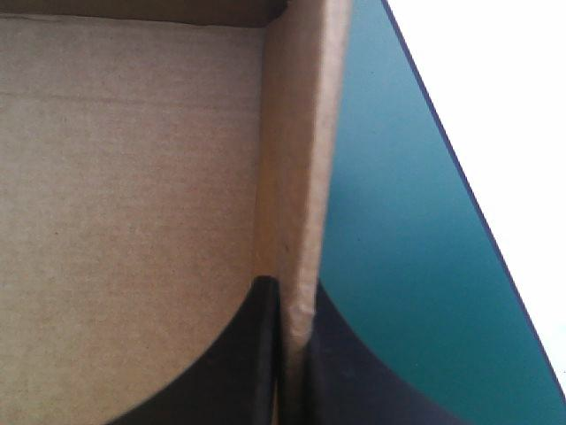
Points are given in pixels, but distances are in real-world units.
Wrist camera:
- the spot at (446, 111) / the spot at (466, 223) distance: 5.2 cm
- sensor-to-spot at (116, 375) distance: 19.2 cm
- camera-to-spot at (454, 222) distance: 20.0 cm
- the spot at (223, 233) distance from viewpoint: 18.1 cm
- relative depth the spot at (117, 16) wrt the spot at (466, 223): -3.6 cm
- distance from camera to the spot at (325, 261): 19.9 cm
